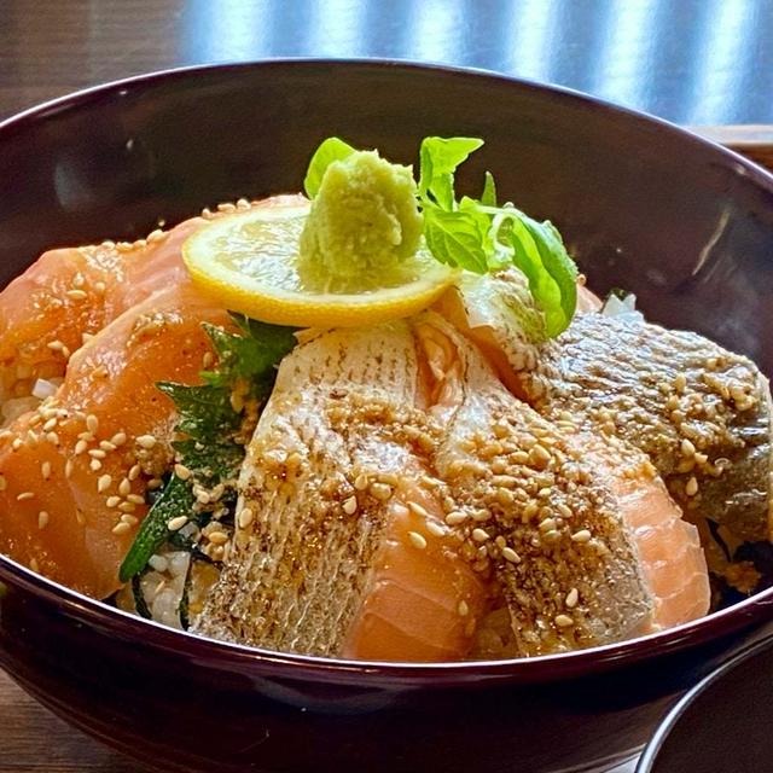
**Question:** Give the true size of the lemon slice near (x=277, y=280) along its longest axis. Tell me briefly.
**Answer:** Best guess, 52 mm.

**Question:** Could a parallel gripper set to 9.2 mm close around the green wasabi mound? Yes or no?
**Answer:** No

